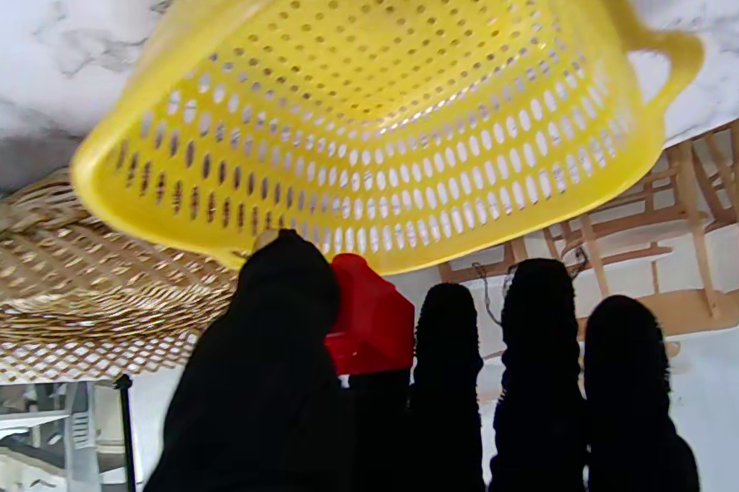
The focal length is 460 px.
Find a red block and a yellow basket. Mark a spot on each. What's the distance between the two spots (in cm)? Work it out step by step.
Red block: at (369, 342), depth ≈ 11.3 cm
Yellow basket: at (402, 122), depth ≈ 22.0 cm
Difference across the image ≈ 9.9 cm
Depth difference = 22.0 − 11.3 = 10.7 cm
Distance = √(difference across the image² + depth difference²) = √(9.9² + 10.7²) = 14.6 cm
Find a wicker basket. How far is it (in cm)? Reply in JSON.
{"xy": [81, 324], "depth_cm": 40.8}
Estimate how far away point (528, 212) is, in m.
0.215
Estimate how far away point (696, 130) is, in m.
0.291
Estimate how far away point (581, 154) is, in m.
0.193
